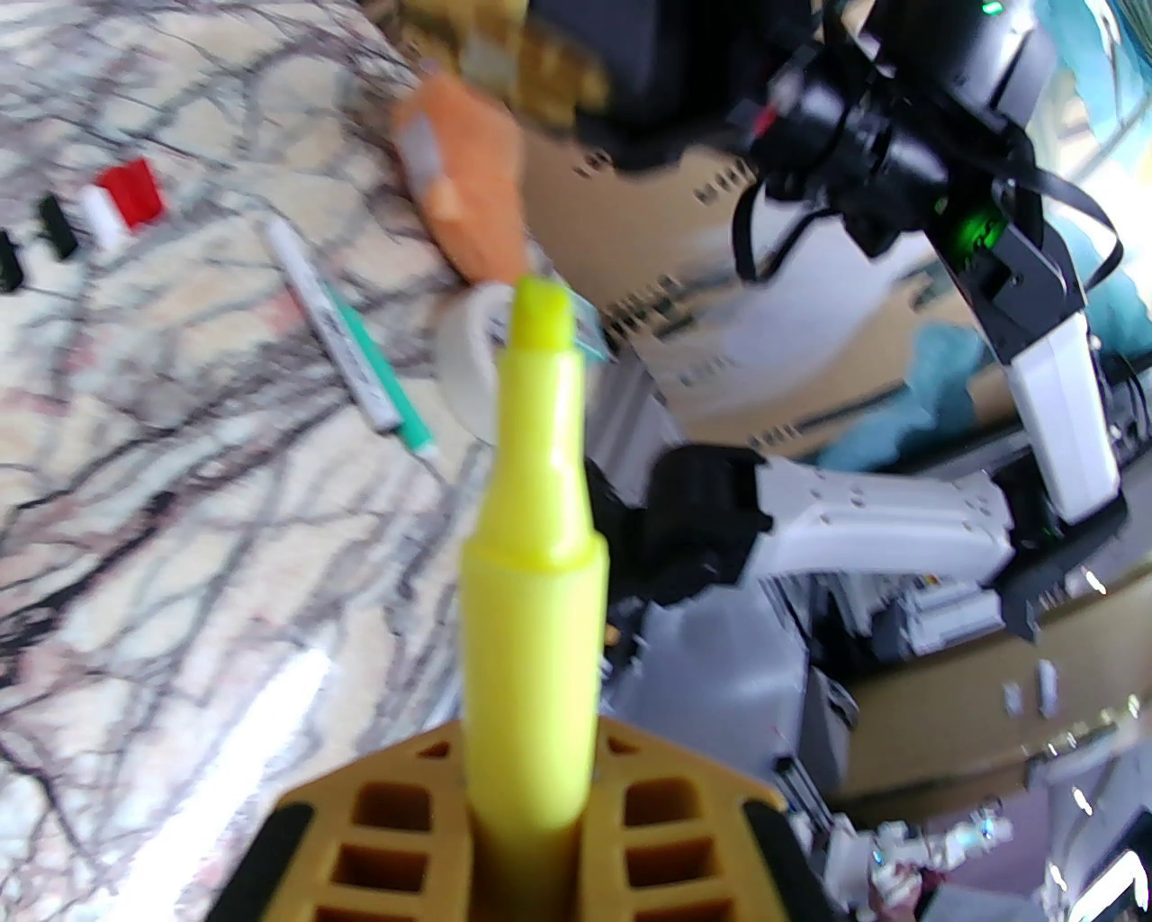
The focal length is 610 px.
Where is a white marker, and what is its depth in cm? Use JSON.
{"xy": [290, 251], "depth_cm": 31.6}
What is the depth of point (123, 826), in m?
0.153
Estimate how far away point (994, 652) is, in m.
2.260
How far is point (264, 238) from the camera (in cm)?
31.3
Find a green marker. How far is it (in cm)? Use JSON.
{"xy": [414, 433], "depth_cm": 34.3}
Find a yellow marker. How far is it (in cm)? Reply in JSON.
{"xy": [534, 564], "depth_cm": 5.1}
